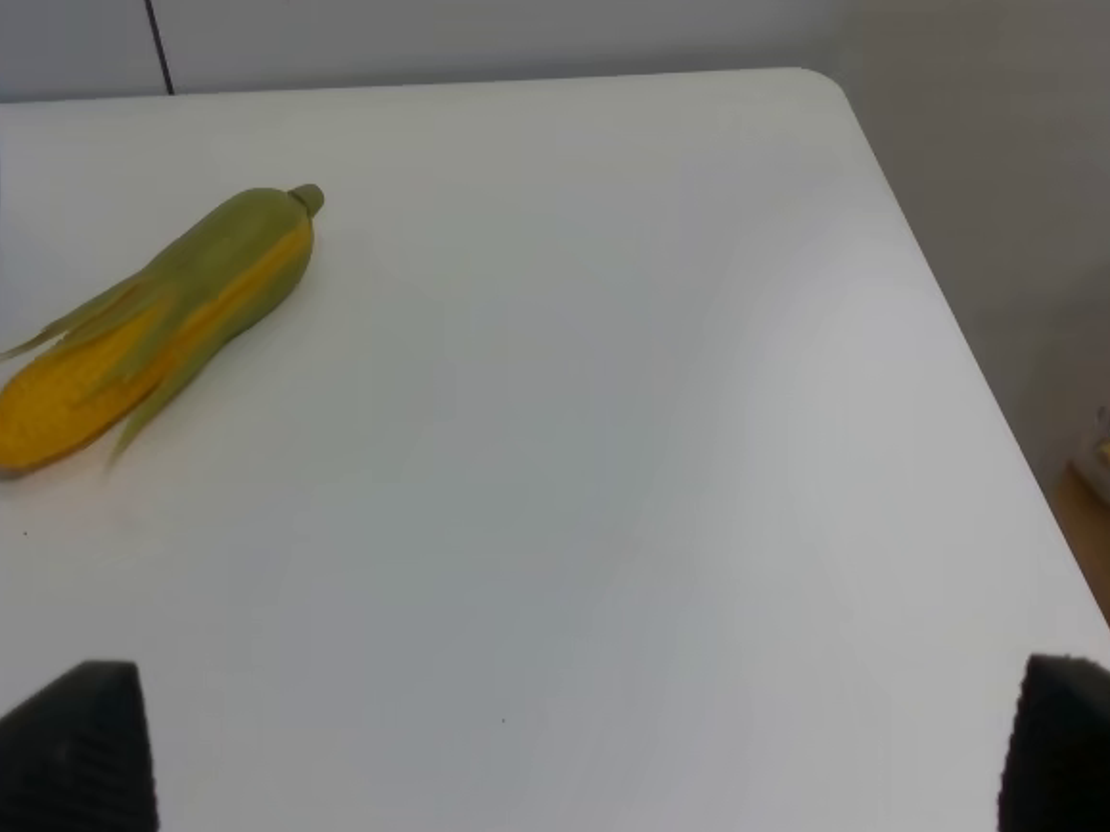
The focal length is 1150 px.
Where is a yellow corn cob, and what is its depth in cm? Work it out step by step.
Pixel: (131, 347)
Opposite edges: (121, 285), (187, 382)
Apparent span = √((187 - 121)² + (382 - 285)²) = 117 px
Physical span ≈ 4.8 cm
Depth = focal length · physical span / apparent span = 1150 · 4.8 / 117 = 47.2 cm
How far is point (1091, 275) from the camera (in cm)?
90.5
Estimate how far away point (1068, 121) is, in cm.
77.4
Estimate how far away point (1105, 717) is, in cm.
10.3
